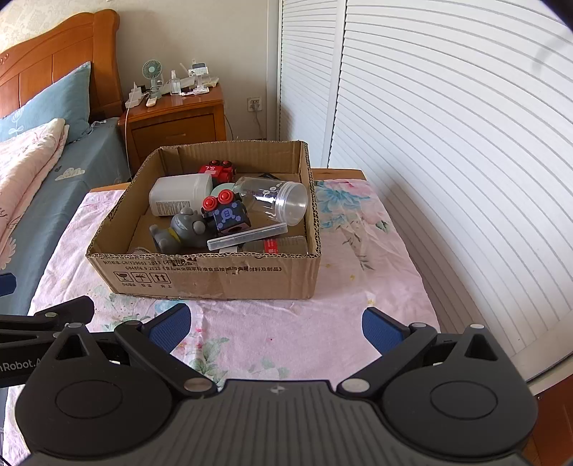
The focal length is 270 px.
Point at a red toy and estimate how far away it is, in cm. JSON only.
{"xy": [218, 170], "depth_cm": 39.5}
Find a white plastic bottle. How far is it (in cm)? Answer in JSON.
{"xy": [177, 194], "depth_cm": 33.4}
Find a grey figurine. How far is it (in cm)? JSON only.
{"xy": [183, 229], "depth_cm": 29.5}
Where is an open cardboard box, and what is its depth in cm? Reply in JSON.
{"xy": [215, 276], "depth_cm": 25.6}
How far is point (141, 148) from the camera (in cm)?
102.9
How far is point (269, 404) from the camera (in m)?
0.051
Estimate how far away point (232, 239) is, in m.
0.277
